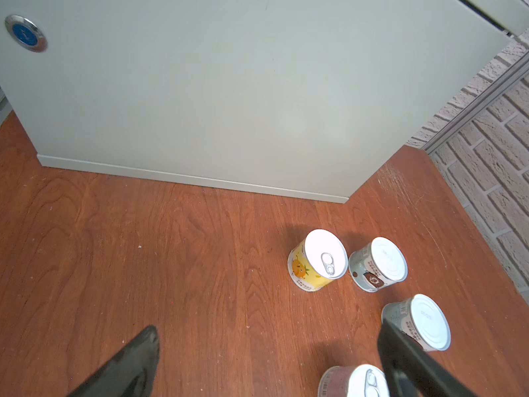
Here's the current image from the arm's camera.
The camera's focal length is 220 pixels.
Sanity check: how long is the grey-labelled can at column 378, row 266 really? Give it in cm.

9.5 centimetres

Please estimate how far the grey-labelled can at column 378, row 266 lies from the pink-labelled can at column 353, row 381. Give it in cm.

16.5 centimetres

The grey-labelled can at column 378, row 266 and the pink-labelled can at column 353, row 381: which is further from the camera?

The grey-labelled can

